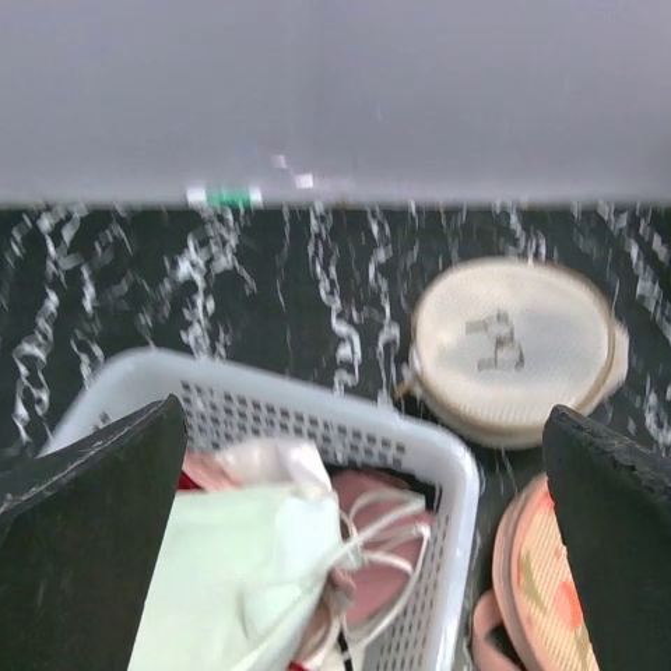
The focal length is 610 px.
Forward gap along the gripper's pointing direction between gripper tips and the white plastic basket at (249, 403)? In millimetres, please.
About 152mm.
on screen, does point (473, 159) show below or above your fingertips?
Point (473, 159) appears above the fingertips in the image.
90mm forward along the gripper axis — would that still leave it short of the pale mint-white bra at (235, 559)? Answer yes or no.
No
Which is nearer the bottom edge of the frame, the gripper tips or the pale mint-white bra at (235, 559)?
The pale mint-white bra at (235, 559) is nearer the bottom of the frame than the gripper tips.
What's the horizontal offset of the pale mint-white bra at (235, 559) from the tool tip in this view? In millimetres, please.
About 74mm left, I think.
